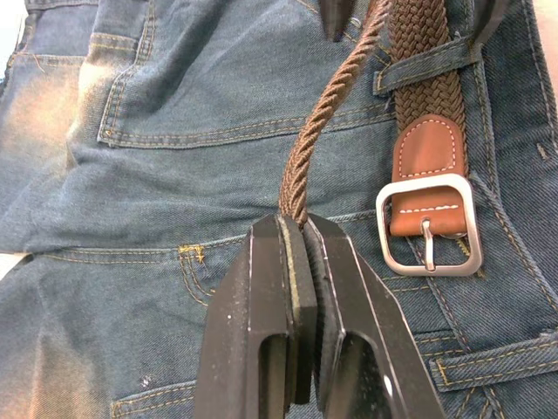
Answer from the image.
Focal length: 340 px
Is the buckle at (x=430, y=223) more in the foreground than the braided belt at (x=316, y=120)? No
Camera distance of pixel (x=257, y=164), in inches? 8.3 in
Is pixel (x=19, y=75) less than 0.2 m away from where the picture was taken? No
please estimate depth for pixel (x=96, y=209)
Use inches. 10.1 in
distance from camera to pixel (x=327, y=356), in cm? 6.2 cm
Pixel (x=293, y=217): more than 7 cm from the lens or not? Yes
